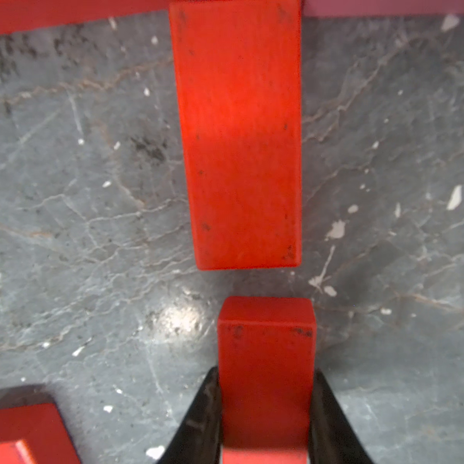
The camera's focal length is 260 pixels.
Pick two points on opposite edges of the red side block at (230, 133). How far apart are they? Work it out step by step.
Actual size ≈ 3.0 cm
Edge pixels: (182, 135), (300, 131)
Size in pixels = sqrt((300 - 182)^2 + (135 - 131)^2) = 118 px
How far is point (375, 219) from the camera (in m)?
0.084
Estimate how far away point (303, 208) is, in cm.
8.4
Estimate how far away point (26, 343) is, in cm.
9.8
